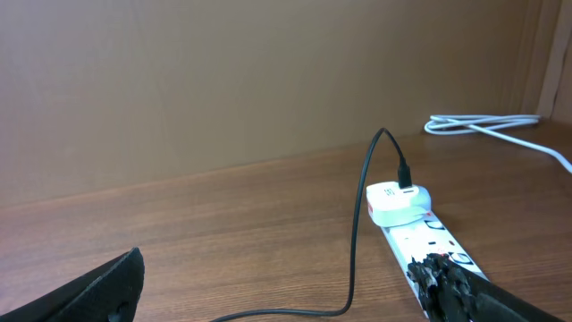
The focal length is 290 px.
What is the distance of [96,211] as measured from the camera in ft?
1.839

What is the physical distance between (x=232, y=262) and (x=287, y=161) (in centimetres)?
28.7

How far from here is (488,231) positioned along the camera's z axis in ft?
1.112

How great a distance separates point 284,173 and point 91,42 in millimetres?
431

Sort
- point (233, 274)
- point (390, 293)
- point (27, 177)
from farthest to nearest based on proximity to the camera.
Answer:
point (27, 177) > point (233, 274) > point (390, 293)

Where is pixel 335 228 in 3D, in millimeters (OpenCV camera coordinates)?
(70, 92, 390)

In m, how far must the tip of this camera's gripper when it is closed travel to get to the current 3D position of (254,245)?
0.307

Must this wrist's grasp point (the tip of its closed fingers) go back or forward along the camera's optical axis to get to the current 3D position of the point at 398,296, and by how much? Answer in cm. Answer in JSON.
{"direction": "forward", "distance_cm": 18.9}

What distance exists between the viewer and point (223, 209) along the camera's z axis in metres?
0.486

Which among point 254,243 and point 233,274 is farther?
point 254,243

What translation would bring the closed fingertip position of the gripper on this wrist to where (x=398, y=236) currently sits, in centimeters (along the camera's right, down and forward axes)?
(12.9, 5.1, 22.8)

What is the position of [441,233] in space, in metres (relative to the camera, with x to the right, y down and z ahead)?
(0.178, 0.082, 0.323)

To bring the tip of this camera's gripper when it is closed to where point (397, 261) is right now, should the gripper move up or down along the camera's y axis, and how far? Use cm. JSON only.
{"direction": "down", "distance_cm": 7.9}

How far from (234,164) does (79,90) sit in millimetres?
334

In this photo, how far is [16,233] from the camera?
0.539 m

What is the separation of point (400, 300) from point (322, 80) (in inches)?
16.40

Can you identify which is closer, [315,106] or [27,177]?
[315,106]

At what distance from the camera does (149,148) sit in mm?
617

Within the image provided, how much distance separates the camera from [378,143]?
609mm

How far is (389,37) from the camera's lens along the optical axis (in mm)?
543

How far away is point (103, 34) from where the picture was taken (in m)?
0.522

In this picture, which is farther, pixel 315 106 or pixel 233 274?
pixel 315 106

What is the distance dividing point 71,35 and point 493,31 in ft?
2.570

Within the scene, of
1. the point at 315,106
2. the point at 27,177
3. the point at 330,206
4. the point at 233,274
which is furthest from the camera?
the point at 27,177

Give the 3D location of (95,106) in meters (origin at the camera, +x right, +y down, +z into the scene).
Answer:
(-0.378, -0.107, 0.577)

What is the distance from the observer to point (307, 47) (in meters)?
0.547

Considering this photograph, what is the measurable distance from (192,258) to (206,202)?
0.466 feet
